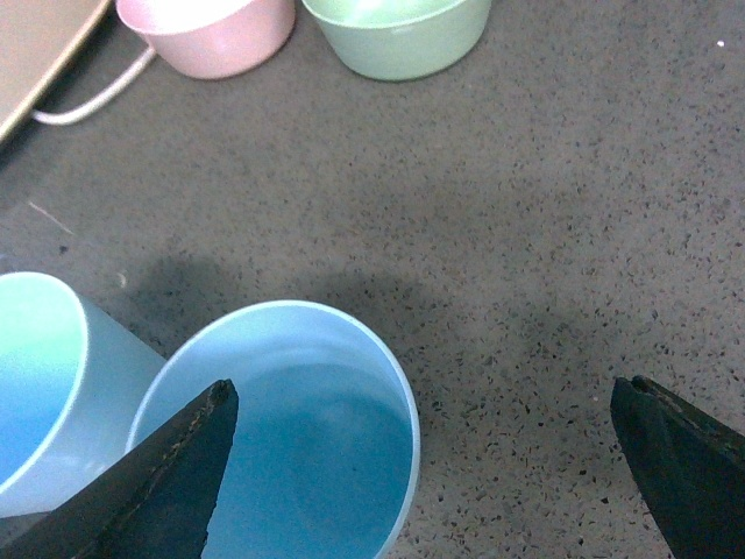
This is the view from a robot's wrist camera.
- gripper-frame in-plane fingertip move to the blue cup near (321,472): Left 29 millimeters, then down 91 millimeters
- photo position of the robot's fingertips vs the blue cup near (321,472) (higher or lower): Higher
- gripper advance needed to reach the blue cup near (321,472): 49 millimeters
